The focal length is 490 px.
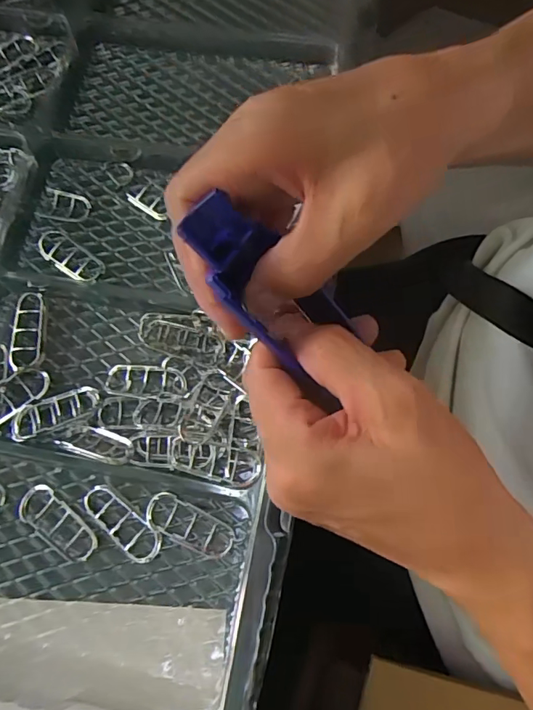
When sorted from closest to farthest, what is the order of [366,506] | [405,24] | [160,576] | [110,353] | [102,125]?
[366,506] → [160,576] → [110,353] → [102,125] → [405,24]

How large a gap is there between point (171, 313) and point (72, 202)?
0.115m

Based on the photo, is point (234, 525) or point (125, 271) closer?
point (234, 525)

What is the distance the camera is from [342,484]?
0.185 metres

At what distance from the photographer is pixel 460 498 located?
0.184m

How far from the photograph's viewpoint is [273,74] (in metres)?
0.363

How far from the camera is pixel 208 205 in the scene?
0.195 metres

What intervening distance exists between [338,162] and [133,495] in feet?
0.708

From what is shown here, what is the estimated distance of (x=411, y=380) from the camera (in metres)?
0.192

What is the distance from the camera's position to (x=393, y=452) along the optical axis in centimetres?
18.5

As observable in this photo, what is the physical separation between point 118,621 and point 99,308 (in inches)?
7.35

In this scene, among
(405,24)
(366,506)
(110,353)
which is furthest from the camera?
(405,24)

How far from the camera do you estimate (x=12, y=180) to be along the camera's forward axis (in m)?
0.350

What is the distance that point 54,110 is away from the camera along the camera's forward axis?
14.60 inches

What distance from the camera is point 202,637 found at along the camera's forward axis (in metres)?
0.268

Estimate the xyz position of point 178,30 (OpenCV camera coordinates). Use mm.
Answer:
(-68, -252, 382)

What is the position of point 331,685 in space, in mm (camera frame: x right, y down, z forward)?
(83, 423, 630)

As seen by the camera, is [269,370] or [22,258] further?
[22,258]

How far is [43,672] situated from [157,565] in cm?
7.8

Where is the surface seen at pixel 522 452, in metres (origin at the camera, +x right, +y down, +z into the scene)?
(0.144, 0.055, 0.278)

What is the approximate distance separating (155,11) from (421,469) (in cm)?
40.6

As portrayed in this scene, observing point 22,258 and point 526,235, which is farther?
point 526,235
